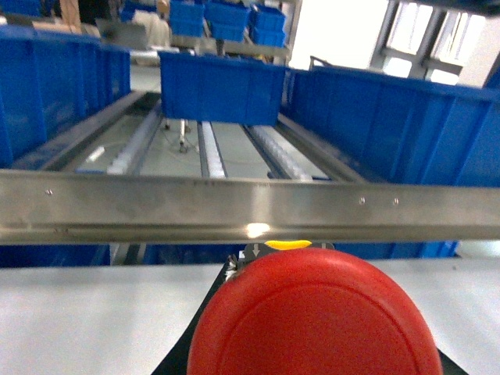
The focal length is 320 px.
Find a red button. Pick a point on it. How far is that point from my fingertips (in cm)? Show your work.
Where the fingertips would meet: at (284, 266), depth: about 10.0 cm
Red button: at (316, 316), depth: about 6.7 cm
Forward = object depth - fingertip depth = 6.7 - 10.0 = -3.3 cm
Right of the fingertips: about 0.4 cm
Down from the fingertips: about 0.3 cm
Total distance = sqrt(forward^2 + right^2 + down^2) = sqrt((-3.3)^2 + 0.4^2 + 0.3^2) = 3.3 cm
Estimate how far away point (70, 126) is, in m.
0.586
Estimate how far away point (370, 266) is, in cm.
8.1
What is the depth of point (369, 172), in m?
0.520
